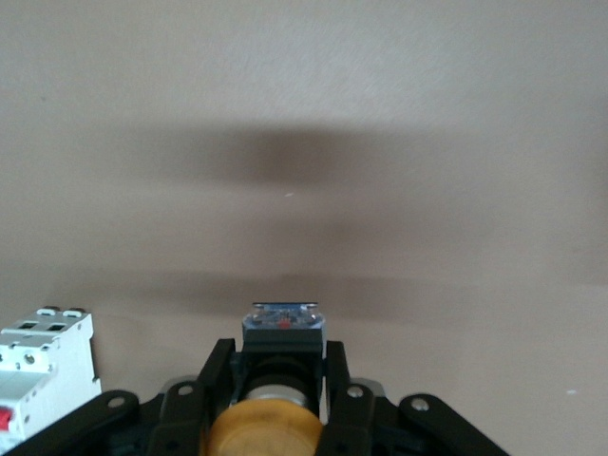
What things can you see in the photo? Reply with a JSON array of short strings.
["white plastic device with a red part", "black gripper mechanism with screws", "rounded orange-yellow part", "clear-topped part", "plain light surface with shadows"]
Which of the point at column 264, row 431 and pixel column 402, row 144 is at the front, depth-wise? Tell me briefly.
Going with the point at column 264, row 431.
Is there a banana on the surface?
No, there is no banana in view.
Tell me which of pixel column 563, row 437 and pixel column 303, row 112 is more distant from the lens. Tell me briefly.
Probably pixel column 563, row 437.
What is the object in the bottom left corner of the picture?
It is a white plastic device with a red part, which looks like a circuit breaker.
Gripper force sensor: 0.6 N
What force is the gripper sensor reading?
The gripper force sensor reads 0.6 N.
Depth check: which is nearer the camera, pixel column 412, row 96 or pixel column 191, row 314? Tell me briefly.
Pixel column 412, row 96 is the nearer one.
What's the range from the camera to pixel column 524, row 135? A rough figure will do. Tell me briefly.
Close to 8 in.
